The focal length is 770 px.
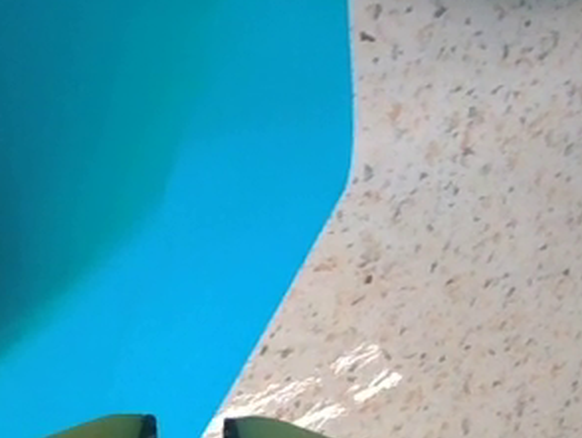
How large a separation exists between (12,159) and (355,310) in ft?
0.302

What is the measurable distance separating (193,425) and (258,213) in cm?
4.4

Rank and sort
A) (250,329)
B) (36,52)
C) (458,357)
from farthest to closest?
(458,357)
(250,329)
(36,52)

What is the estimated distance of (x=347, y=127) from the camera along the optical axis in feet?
0.509

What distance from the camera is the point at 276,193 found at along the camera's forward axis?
0.484ft

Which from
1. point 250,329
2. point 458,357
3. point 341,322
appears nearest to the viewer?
point 250,329

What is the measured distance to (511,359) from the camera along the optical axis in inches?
9.10

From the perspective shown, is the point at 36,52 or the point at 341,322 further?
the point at 341,322

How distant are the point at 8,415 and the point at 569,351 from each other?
0.185 m

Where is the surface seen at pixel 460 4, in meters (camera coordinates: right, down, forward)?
(0.035, -0.045, 0.166)

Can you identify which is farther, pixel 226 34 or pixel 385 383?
pixel 385 383

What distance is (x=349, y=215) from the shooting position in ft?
0.543

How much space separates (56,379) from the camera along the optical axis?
12.7 cm

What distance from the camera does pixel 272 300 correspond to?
15.7 cm

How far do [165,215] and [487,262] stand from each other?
104 millimetres

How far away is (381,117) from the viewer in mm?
161

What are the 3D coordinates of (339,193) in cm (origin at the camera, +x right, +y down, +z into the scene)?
(0.9, -0.5, 16.0)

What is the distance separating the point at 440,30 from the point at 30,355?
105 mm

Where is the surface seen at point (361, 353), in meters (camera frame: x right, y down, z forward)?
(0.016, 0.031, 0.184)

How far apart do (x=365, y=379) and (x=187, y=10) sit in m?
0.104

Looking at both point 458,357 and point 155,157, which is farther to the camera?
point 458,357

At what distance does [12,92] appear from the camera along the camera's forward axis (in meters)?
0.106

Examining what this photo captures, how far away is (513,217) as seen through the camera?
20.7cm
